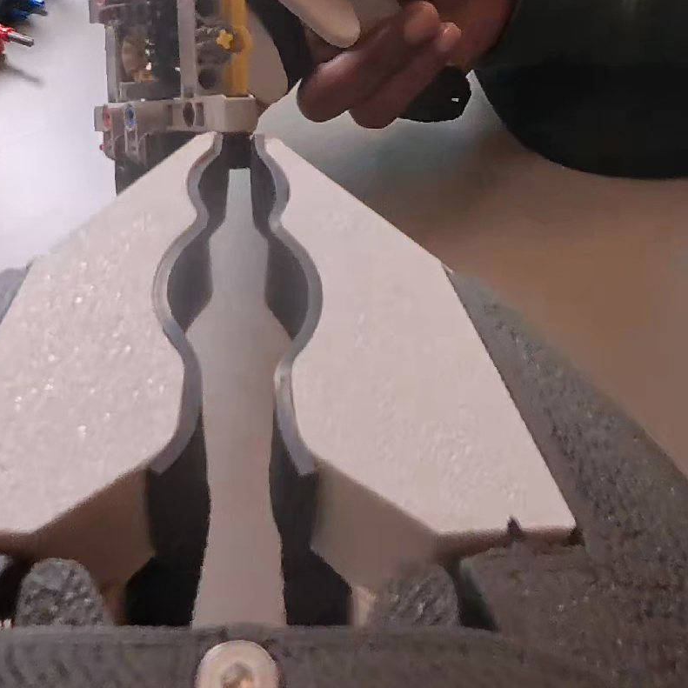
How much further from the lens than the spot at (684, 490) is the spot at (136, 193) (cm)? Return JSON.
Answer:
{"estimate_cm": 2.8}
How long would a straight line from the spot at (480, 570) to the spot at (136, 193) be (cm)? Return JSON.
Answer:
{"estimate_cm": 7.2}
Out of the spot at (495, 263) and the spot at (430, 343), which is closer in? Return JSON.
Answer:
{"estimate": "spot at (430, 343)"}
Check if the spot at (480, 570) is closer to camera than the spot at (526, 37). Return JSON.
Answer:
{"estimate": true}
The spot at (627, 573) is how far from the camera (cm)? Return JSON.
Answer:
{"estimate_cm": 7.1}
